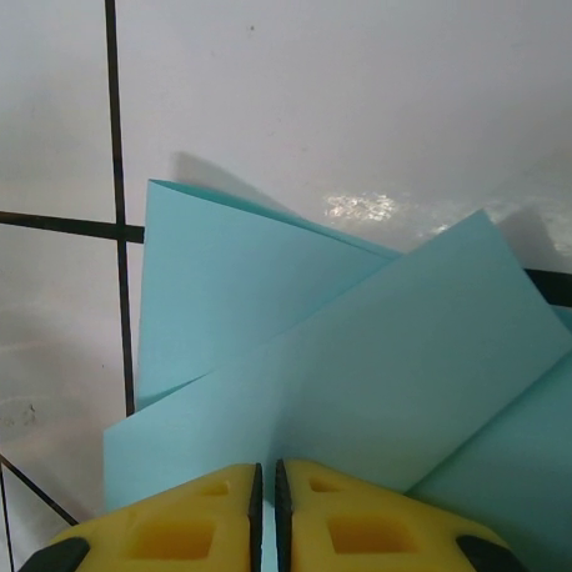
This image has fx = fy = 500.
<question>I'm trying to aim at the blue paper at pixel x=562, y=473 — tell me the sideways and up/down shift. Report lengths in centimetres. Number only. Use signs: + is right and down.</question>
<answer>(3.6, -2.6)</answer>
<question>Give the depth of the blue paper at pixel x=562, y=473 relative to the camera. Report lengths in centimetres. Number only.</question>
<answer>6.1</answer>
